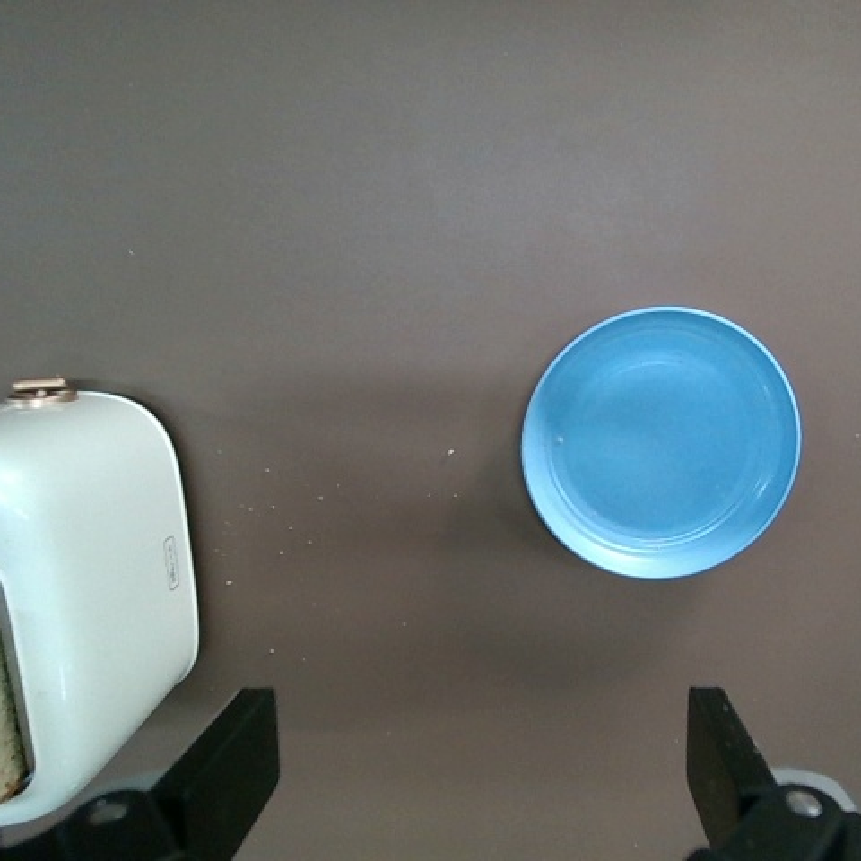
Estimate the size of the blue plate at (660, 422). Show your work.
Real span ≈ 19.7 cm
Edge pixels: (563, 541), (759, 345)
Apparent span = sqrt((759 - 563)^2 + (541 - 345)^2) = 277 px
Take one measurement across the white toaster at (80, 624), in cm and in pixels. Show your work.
Real span ≈ 24.4 cm
Edge pixels: (46, 381), (101, 767)
Apparent span = sqrt((101 - 46)^2 + (767 - 381)^2) = 390 px
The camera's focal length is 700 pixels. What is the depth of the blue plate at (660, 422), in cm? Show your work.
Distance from the camera = focal length * real span / apparent span = 700 * 19.7 / 277 = 49.8 cm
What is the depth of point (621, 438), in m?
0.510
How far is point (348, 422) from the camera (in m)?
0.506
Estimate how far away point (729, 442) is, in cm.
51.1
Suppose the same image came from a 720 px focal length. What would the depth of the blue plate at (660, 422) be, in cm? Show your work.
Distance from the camera = focal length * real span / apparent span = 720 * 19.7 / 277 = 51.2 cm
